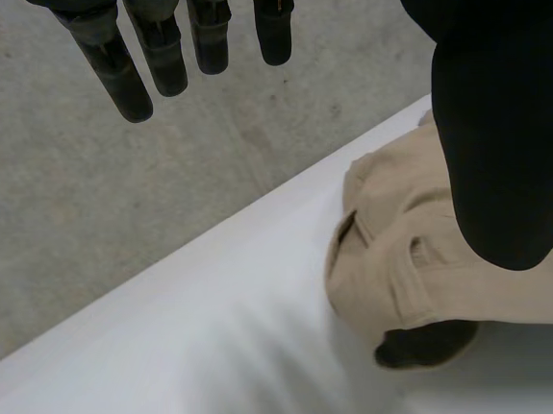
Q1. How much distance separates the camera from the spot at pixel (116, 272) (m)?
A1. 0.626 meters

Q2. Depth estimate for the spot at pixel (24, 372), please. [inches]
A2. 19.4 inches

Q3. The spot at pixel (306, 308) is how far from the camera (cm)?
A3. 35.7 centimeters

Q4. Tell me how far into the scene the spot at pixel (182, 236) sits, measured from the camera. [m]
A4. 0.662 meters

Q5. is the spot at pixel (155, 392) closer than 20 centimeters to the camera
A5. no

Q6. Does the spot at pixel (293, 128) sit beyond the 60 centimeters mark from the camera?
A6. yes

